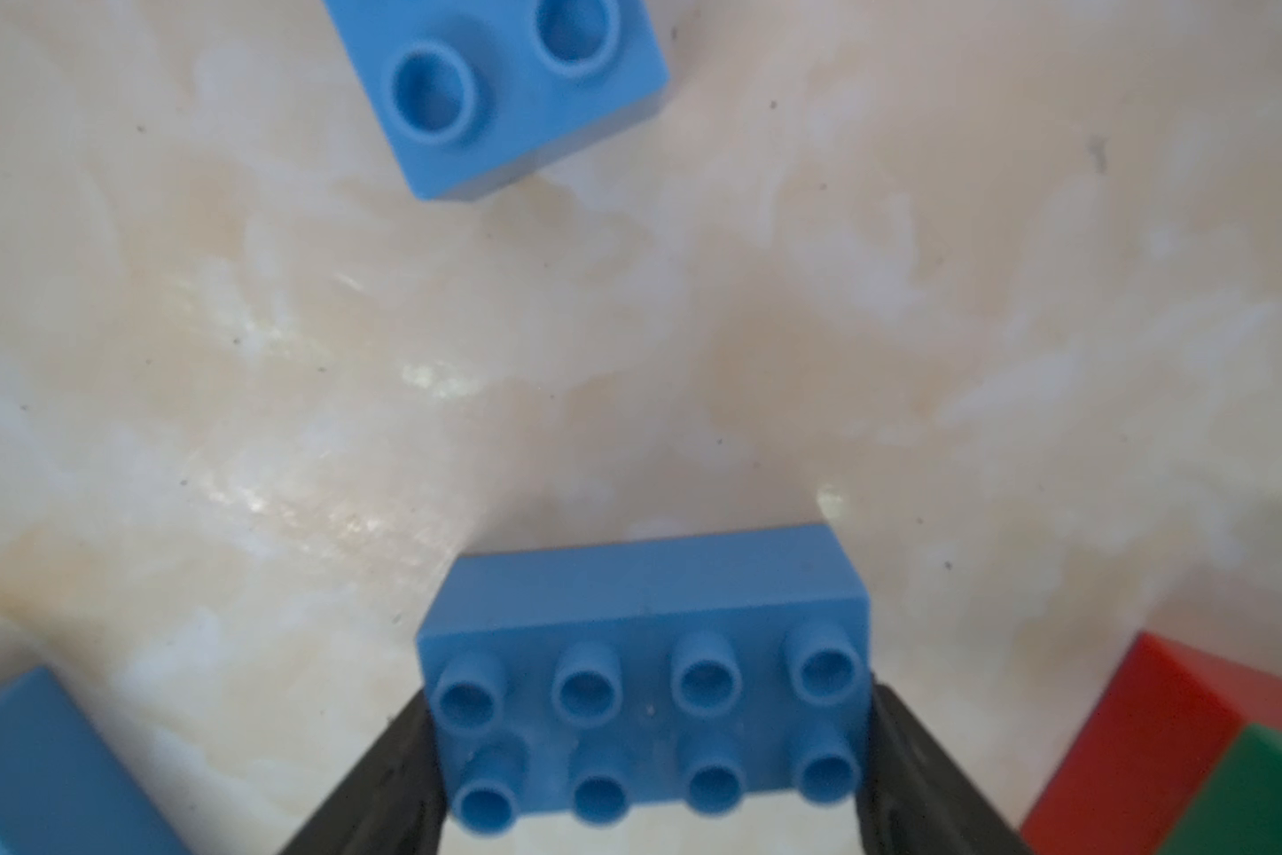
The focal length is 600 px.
**What distance is the red lego brick at [1177, 704] from the camera at? Roughly is fine. Tell me briefly.**
98 millimetres.

**Tell me the distance from the viewpoint to the blue lego brick at [657, 670]. Roughly is fine. Tell me briefly.**
Depth: 84 millimetres.

